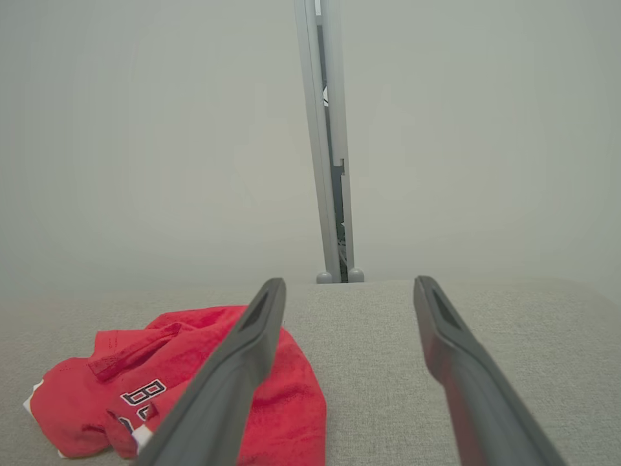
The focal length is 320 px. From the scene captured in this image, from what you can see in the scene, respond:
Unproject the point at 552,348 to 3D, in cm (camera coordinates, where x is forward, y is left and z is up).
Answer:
(28.7, -24.3, -11.6)

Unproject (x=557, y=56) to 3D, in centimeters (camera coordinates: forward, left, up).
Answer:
(55.3, -45.0, 32.5)

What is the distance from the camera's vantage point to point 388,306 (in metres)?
0.40

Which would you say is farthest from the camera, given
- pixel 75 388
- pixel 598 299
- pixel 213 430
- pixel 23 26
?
pixel 23 26

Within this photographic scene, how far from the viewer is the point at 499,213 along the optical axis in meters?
0.67

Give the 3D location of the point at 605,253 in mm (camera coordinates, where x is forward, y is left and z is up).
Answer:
(661, -683, -44)

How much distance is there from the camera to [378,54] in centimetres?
60.6

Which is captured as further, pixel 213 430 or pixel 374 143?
pixel 374 143

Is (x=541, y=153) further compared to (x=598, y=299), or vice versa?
(x=541, y=153)

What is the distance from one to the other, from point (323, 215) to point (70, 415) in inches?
22.07

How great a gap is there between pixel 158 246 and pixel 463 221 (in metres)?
0.71

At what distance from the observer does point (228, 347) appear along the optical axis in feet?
0.26

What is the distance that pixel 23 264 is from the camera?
2.794ft

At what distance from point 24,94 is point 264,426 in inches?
33.12

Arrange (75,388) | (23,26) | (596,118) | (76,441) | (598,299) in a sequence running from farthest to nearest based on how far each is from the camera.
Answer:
(23,26)
(596,118)
(598,299)
(75,388)
(76,441)

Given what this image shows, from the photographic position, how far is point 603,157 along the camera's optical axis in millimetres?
595

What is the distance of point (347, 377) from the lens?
28.4cm

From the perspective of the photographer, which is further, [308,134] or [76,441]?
[308,134]

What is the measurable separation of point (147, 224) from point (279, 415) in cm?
69.1

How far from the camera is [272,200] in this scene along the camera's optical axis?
0.73 meters

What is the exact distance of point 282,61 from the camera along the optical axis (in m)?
0.63

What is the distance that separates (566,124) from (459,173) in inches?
8.67

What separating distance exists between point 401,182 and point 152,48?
54.3 cm
